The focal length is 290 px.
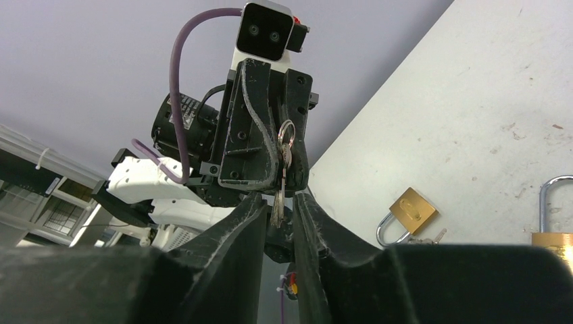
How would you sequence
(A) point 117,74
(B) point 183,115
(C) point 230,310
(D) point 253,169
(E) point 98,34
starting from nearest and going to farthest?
1. (C) point 230,310
2. (D) point 253,169
3. (B) point 183,115
4. (E) point 98,34
5. (A) point 117,74

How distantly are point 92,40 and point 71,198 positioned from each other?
2291 millimetres

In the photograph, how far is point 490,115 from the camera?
0.44 metres

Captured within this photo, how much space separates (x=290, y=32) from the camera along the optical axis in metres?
0.25

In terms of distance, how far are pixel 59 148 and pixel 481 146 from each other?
0.84 metres

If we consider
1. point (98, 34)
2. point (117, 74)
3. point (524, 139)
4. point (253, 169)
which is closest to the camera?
point (253, 169)

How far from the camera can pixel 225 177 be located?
0.21 meters

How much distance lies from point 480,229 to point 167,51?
639mm

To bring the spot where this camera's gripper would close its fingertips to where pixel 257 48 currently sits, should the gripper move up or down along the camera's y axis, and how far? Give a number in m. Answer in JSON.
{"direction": "up", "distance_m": 0.116}

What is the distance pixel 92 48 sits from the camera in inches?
23.05

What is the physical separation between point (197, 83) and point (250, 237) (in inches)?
25.38

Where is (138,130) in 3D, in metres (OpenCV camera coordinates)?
(-0.340, -0.072, 0.679)

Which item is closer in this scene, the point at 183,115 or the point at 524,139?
the point at 183,115

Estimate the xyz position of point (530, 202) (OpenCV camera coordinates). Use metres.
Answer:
(0.289, 0.048, 0.340)

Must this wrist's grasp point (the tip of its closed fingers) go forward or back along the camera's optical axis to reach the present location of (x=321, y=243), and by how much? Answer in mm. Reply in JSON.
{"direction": "back", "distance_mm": 69}

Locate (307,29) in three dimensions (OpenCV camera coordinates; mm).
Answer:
(20, -112, 247)

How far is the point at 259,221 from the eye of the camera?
10.7 centimetres

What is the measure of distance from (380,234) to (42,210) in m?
2.86

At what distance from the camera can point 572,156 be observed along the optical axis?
0.33 meters

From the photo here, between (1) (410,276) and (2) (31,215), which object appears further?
(2) (31,215)

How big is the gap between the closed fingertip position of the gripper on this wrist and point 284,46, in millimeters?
158

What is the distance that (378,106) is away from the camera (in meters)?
0.68

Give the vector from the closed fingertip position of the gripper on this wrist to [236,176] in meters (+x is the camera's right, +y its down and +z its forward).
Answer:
(-0.032, -0.007, 0.064)

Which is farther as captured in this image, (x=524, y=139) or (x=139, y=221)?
(x=139, y=221)

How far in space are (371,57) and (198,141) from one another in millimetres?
571

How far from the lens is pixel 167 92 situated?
0.65m

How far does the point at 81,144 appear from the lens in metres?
0.67
